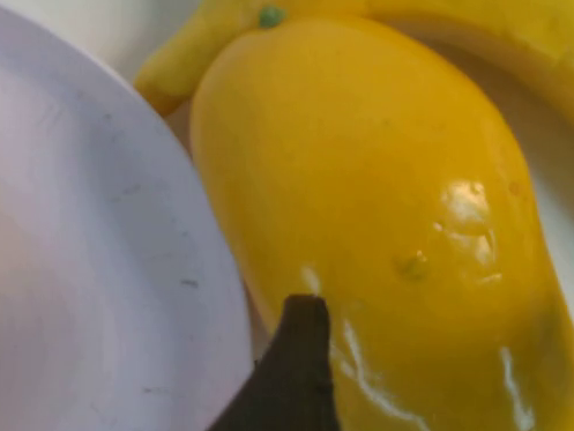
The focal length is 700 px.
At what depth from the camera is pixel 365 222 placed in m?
0.125

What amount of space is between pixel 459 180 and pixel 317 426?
66mm

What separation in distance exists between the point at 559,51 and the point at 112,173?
10.1cm

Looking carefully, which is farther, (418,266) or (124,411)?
(124,411)

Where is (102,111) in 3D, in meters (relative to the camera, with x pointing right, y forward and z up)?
(-0.043, 0.163, 0.024)

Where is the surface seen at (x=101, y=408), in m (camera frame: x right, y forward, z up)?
(-0.046, 0.172, -0.047)

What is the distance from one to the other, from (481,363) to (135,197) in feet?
0.285

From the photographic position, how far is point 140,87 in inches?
6.44

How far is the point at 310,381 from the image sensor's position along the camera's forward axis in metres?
0.082

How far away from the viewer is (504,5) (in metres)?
0.141

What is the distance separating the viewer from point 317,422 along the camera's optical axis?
7.2cm

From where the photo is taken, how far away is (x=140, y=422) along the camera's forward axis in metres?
0.173

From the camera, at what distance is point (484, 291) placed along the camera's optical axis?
123 mm

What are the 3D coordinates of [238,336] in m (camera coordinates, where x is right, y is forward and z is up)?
(-0.012, 0.166, -0.029)

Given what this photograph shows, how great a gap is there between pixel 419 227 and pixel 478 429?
0.037m

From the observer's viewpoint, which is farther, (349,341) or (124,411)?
(124,411)

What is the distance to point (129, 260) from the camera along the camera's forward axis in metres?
0.168

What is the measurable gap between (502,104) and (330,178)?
0.199ft

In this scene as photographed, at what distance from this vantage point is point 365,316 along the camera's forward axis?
0.125 m
